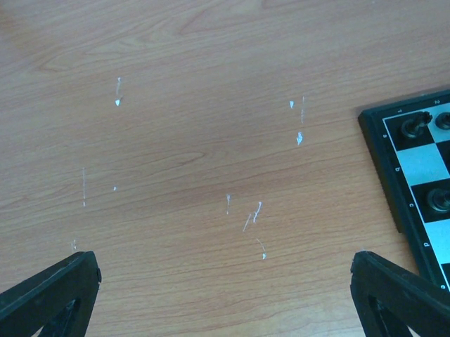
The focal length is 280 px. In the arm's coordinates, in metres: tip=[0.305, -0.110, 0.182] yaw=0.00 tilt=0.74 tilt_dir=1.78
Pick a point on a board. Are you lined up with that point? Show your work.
Board: pixel (406, 133)
Spot straight below the gripper: (259, 257)
Error right in the image ≈ 0.133 m
Error up in the image ≈ 0.103 m
Image right, in the arm's axes = (cos(yaw), sin(yaw)) = (cos(0.00), sin(0.00)) = (1.000, 0.000)
Image up, in the arm's axes = (-sin(yaw), cos(yaw)) = (0.000, 1.000)
Move = error right × image right + error up × image up = 0.133 × (1.000, 0.000) + 0.103 × (0.000, 1.000) = (0.133, 0.103) m
Goal = tip + move = (0.305, -0.110) + (0.133, 0.103) = (0.438, -0.007) m
Distance to move = √(0.133² + 0.103²) = 0.168 m
Lined up (within 0.02 m)? 0.168 ≥ 0.02, so no
